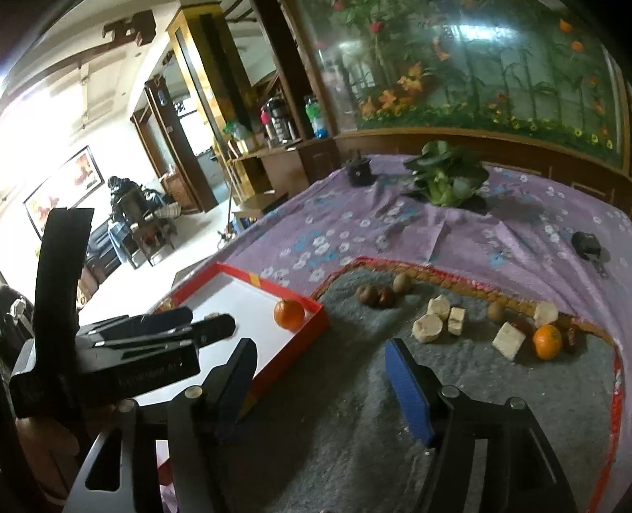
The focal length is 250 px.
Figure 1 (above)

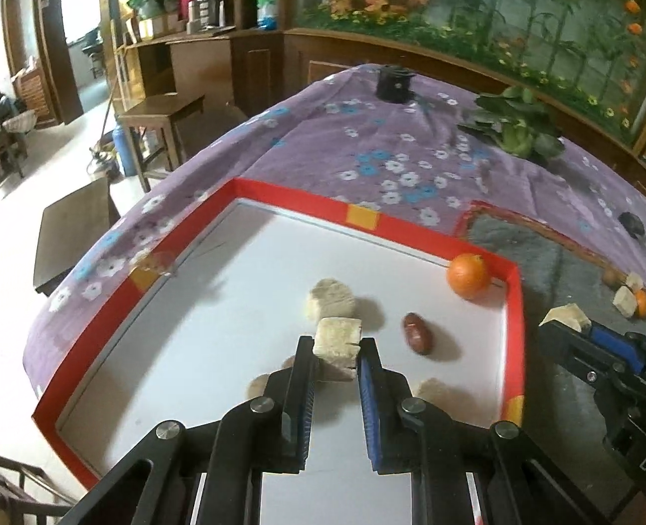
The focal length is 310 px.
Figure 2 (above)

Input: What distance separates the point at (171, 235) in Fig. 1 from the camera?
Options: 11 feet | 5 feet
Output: 11 feet
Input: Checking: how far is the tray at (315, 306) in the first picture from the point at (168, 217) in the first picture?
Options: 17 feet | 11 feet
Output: 11 feet
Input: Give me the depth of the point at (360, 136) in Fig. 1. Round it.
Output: 4 feet
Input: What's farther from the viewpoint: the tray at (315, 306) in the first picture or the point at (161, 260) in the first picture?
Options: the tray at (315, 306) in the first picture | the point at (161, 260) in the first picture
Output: the point at (161, 260) in the first picture
